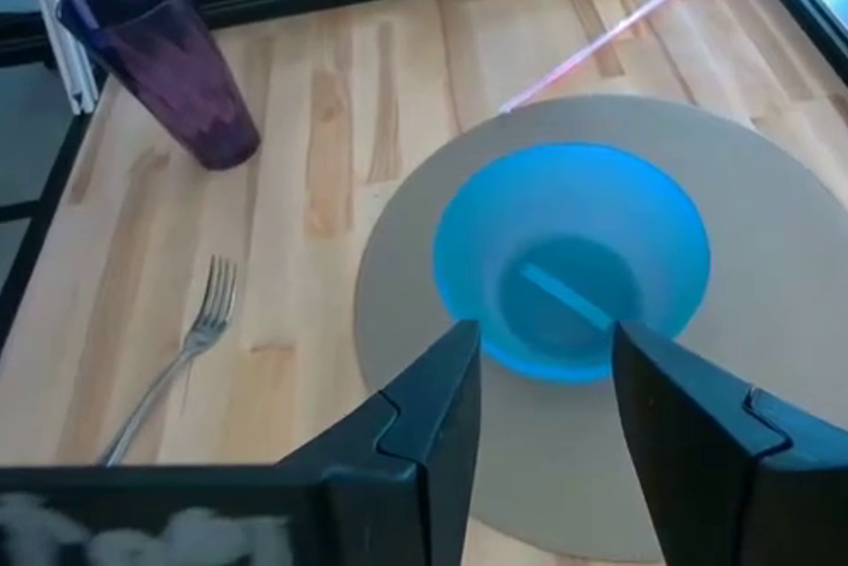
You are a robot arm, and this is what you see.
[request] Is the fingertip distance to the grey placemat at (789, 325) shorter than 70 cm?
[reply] yes
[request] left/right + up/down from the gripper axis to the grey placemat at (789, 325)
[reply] 17.9 cm to the right / 12.1 cm down
